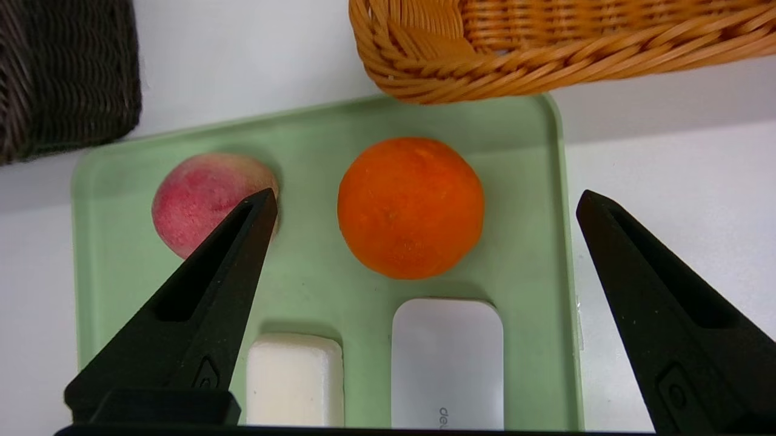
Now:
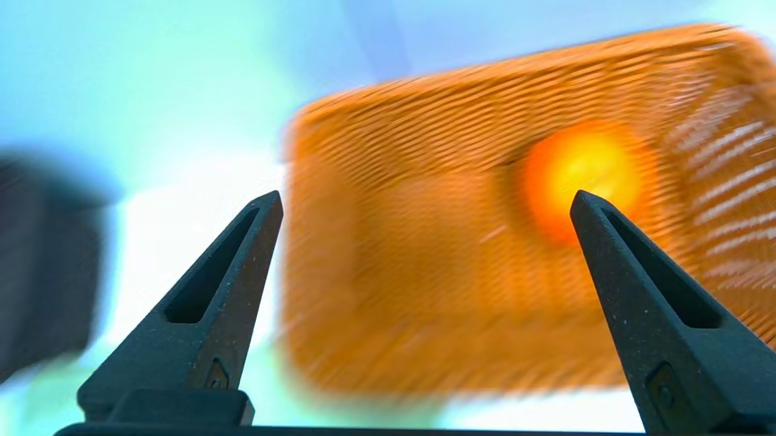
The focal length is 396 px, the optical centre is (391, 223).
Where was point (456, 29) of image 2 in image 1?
out of view
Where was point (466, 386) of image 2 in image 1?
[632, 72]
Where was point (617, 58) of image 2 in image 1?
out of view
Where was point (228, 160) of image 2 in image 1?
out of view
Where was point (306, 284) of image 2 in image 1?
out of view
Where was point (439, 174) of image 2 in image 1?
out of view
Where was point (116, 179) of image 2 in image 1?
out of view
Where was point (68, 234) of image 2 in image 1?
out of view
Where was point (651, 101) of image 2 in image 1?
out of view
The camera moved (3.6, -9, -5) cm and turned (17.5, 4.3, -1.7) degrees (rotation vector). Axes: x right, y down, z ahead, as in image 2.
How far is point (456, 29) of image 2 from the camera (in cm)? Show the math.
Same point in image 1: out of view, so can't triangulate
Depth ≈ 24.6 cm
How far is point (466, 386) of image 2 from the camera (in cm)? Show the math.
Same point in image 1: (632, 72)
Lens distortion: small
Corrected for the turn = (632, 72) rotated by (-17.5, -4.3, 1.7) degrees = (582, 209)
Shift in y = 209 - 386 = -177 px
Pixels from centre = 209 - 223 = -14 px
Depth = (focal length * move down - pixels from centre * move ahead) / shift = (396 * (-9) - (-14) * (-5)) / (-177) = (-3564 - 70) / (-177) = -3634 / (-177) = 20.5 cm
